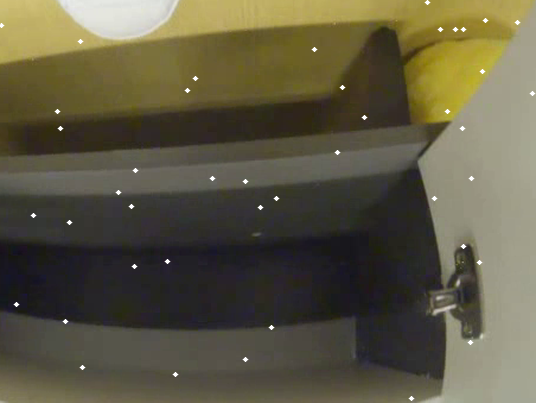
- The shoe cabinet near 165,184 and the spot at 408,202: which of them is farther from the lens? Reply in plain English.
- The spot at 408,202, by depth.
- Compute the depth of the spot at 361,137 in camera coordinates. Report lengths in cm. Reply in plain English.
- The spot at 361,137 sits about 20.6 cm away.
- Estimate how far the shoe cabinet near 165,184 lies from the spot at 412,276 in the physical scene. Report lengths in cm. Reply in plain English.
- Roughly 20.0 cm.
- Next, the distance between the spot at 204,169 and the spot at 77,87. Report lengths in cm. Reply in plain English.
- Close to 16.5 cm.
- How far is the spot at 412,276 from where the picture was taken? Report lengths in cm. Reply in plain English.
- It's about 27.8 cm away.
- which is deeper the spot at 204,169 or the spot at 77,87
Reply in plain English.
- The spot at 77,87 is the more distant one.
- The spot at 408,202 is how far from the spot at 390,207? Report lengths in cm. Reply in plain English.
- Straight line: 4.3 cm.
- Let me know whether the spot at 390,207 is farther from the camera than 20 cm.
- Yes
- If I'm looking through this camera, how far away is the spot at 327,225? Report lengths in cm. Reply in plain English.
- The depth is 37.7 cm.
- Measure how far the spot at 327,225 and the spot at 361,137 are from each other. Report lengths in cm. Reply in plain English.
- Around 18.3 cm.
